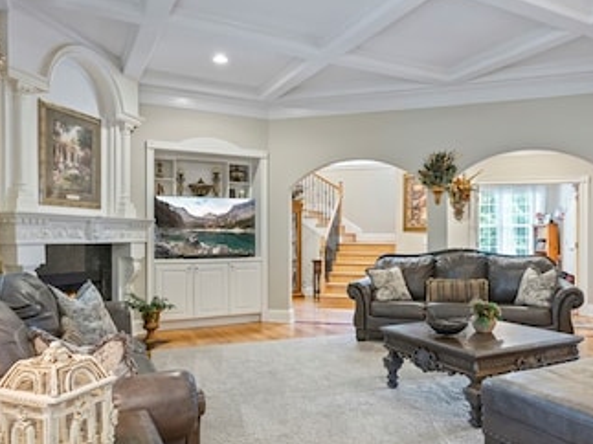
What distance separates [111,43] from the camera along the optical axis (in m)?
5.11

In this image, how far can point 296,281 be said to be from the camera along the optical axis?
10114 mm

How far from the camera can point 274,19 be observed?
4445mm

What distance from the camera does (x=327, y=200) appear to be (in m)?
11.6

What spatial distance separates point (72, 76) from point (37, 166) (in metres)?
1.09

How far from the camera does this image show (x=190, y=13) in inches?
170

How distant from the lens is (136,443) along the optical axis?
1.49m

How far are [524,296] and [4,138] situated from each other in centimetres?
507

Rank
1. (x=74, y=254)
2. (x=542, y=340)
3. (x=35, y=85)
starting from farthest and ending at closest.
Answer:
1. (x=74, y=254)
2. (x=35, y=85)
3. (x=542, y=340)

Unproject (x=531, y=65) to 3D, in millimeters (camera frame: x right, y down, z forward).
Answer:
(2656, -1765, 5597)

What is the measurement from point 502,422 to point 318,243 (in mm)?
8017

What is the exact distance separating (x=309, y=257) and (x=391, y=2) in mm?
6846

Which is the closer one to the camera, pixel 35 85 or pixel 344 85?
pixel 35 85

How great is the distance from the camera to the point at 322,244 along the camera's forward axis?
10.5 m

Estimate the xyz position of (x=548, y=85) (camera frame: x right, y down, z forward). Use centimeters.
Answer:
(299, -162, 589)

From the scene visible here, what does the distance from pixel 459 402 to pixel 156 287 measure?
4.02m

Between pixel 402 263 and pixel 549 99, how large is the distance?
263cm

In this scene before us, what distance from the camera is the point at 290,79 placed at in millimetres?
5979

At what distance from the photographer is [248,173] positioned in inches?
286

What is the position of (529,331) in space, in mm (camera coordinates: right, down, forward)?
(1808, 845, 3837)

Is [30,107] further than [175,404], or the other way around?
[30,107]

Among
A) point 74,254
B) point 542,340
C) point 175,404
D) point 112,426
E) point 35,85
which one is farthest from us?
point 74,254

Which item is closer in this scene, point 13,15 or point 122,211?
point 13,15
